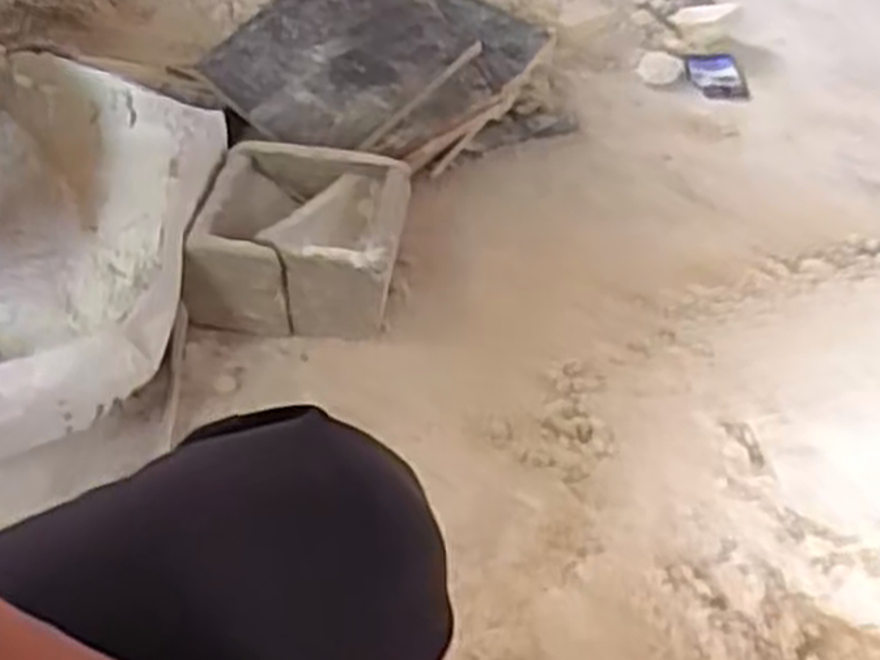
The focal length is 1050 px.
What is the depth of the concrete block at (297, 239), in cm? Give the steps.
Opposite edges: (184, 243), (400, 242)
Physical size ≈ 22.1 cm
Size in the image = √((400 - 184)² + (243 - 242)²) = 216 px
Depth = focal length × physical size / size in the image = 1050 × 22.1 / 216 = 107.4 cm
